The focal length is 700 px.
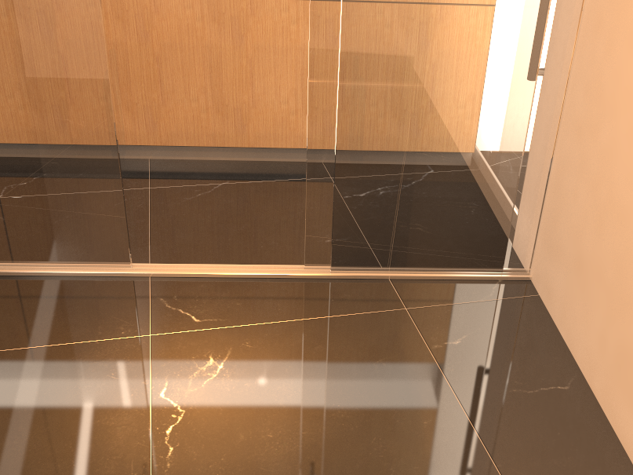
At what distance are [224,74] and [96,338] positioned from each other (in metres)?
1.80

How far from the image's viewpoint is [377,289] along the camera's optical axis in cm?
292

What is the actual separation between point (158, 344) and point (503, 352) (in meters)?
1.27

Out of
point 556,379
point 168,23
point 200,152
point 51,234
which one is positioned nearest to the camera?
point 556,379

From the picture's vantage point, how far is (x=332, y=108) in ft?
8.75

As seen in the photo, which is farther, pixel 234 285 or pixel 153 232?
pixel 153 232

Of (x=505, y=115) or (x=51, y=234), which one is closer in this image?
(x=505, y=115)

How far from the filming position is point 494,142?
8.91 feet

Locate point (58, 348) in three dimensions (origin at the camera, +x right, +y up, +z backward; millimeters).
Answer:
(-927, -398, -2518)

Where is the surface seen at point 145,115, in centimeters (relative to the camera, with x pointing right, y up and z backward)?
(-96, 68, -392)

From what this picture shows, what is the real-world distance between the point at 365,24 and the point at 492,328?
4.07ft

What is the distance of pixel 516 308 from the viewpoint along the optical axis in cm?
282

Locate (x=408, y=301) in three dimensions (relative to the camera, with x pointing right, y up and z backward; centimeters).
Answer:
(38, -26, -284)

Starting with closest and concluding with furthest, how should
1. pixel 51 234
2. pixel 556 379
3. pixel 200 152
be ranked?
1. pixel 556 379
2. pixel 51 234
3. pixel 200 152

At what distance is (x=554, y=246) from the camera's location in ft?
8.99

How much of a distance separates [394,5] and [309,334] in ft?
4.05

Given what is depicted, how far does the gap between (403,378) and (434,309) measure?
1.51 feet

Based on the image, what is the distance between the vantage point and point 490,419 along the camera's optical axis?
2.25 m

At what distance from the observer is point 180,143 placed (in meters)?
4.00

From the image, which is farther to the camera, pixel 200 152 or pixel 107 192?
pixel 200 152

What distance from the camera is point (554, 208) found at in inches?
108

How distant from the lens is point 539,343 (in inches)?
103

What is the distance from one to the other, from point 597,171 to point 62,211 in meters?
2.06
